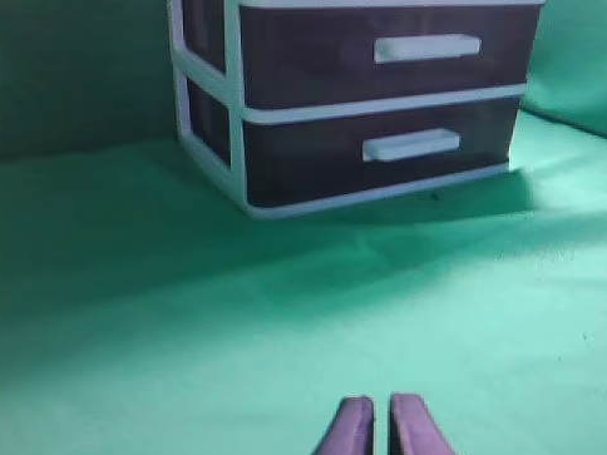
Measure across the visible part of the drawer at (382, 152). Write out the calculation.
Physical size ≈ 7.7 cm
Edges: (379, 113), (386, 186)
Size in the image = √((386 − 379)² + (186 − 113)²) = 73 px
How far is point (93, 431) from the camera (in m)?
0.348
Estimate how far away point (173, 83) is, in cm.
71.5
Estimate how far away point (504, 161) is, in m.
0.719
